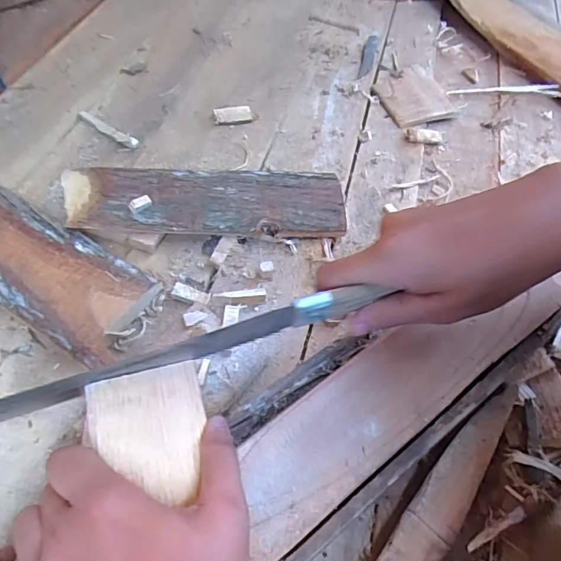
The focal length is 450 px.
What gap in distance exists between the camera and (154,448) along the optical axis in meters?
0.239

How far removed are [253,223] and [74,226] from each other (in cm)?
15.1

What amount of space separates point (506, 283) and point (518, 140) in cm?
37.5

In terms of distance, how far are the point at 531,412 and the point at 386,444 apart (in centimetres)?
12.6

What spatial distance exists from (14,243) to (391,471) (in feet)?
1.097

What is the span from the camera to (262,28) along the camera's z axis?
2.082 ft

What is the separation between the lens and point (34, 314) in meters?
0.339

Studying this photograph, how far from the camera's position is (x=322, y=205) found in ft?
1.368

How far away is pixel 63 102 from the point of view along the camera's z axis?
20.20 inches

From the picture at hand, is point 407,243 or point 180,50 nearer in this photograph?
point 407,243

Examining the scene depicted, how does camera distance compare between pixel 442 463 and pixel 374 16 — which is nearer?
pixel 442 463

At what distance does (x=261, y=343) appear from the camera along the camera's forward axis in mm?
350

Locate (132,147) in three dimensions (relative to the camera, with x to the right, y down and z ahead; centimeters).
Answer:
(-15.7, -14.1, 48.1)

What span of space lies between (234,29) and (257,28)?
0.115 ft

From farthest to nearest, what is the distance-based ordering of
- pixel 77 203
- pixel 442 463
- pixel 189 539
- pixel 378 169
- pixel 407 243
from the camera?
pixel 378 169
pixel 77 203
pixel 442 463
pixel 407 243
pixel 189 539

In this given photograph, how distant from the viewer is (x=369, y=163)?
0.486 meters

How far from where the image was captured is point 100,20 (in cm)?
61.7

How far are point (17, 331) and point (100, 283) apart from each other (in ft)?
0.241

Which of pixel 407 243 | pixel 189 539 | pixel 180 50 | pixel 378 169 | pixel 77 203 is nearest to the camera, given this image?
pixel 189 539

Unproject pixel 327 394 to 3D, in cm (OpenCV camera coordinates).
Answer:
(2.8, 6.9, 27.3)

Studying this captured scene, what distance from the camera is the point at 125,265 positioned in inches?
14.39

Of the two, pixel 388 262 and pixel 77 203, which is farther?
pixel 77 203

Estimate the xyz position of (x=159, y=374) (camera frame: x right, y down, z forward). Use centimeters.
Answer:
(-6.9, 5.4, 25.9)
